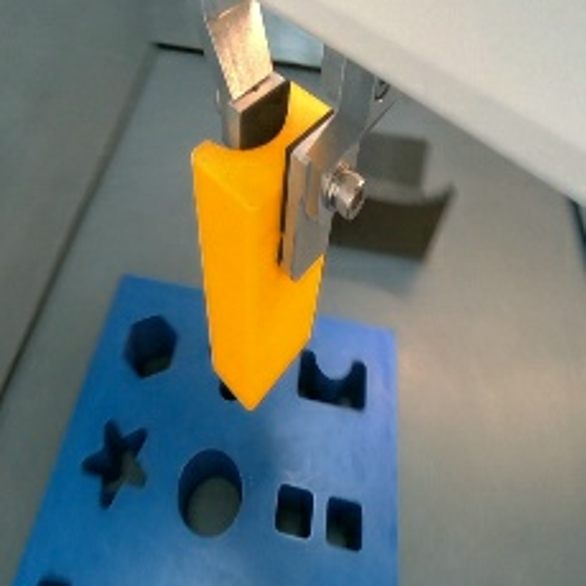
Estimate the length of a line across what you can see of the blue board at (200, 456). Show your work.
Real size ≈ 23.0 cm
Edge pixels: (59, 456), (396, 456)
Size in pixels = 396 − 59 = 337 px
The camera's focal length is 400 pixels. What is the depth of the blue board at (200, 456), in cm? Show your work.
Depth = focal length × real size / size in pixels = 400 × 23.0 / 337 = 27.3 cm
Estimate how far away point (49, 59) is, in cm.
38.7
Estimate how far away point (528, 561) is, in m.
0.293
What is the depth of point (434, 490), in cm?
31.4
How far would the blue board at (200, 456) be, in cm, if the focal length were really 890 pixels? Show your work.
Depth = focal length × real size / size in pixels = 890 × 23.0 / 337 = 60.7 cm
